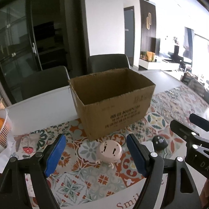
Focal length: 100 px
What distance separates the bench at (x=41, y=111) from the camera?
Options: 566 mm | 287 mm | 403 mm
403 mm
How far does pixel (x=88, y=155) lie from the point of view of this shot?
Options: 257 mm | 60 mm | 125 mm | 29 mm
257 mm
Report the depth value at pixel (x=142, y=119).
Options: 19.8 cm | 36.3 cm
36.3 cm
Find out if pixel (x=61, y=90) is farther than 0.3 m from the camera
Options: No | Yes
Yes
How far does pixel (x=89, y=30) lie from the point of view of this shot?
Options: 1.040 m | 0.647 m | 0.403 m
1.040 m
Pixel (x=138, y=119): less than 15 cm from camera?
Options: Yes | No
No
